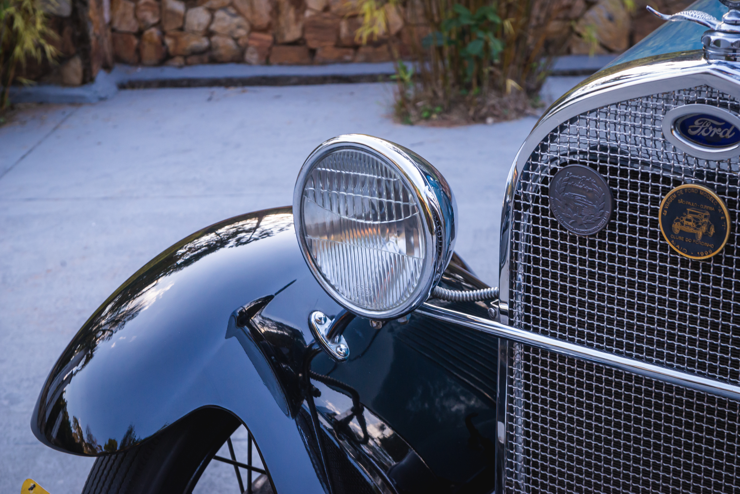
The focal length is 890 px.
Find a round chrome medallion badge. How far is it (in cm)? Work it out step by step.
Pixel: (694, 221)
Edge pixels: (674, 189), (714, 254)
Apparent span = √((714 − 674)² + (254 − 189)²) = 76 px
True span ≈ 8.3 cm
Distance from the camera = focal length × true span ÷ apparent span = 890 × 8.3 ÷ 76 = 97.2 cm
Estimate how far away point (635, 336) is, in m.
1.063
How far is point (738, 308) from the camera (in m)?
0.996
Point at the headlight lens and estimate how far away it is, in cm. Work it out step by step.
Pixel: (373, 224)
Edge pixels: (340, 137), (405, 312)
Apparent span = √((405 − 340)² + (312 − 137)²) = 187 px
True span ≈ 23.0 cm
Distance from the camera = focal length × true span ÷ apparent span = 890 × 23.0 ÷ 187 = 109.5 cm
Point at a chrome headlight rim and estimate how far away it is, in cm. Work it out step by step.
Pixel: (426, 202)
Edge pixels: (351, 134), (429, 294)
Apparent span = √((429 − 351)² + (294 − 134)²) = 178 px
True span ≈ 21.1 cm
Distance from the camera = focal length × true span ÷ apparent span = 890 × 21.1 ÷ 178 = 105.5 cm
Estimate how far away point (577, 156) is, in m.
1.024
